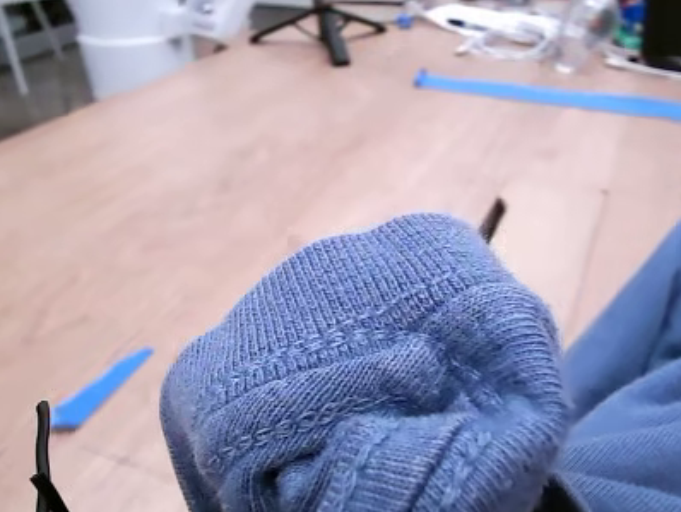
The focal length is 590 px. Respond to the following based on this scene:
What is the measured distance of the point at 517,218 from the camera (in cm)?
46.2

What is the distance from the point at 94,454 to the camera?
0.296m

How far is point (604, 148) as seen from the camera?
0.561 m

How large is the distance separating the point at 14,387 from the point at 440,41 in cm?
76.6

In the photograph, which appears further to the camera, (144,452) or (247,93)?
(247,93)

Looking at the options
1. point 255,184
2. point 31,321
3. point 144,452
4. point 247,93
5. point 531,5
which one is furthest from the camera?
point 531,5

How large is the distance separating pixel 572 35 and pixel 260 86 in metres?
0.402

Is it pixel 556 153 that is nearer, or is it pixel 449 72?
pixel 556 153

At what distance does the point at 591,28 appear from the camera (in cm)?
77.9

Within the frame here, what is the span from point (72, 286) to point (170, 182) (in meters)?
0.163

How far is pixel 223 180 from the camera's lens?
0.552 meters

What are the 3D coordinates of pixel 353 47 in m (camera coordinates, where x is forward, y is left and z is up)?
(0.920, -0.021, 0.310)

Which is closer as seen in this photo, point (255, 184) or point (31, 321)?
point (31, 321)

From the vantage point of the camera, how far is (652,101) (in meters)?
0.653

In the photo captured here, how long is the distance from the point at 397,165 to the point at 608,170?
190 millimetres

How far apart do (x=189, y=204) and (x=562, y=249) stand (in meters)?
0.303

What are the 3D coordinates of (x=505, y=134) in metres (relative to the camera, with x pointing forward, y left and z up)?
(0.604, -0.168, 0.124)

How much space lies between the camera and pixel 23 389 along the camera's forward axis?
34.0 centimetres

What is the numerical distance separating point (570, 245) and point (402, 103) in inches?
13.13

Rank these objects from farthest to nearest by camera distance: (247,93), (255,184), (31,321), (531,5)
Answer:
(531,5), (247,93), (255,184), (31,321)

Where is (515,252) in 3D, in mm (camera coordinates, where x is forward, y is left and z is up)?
(418, -125, 3)

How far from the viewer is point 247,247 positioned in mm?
452

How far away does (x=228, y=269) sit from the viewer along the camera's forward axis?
42.6 centimetres
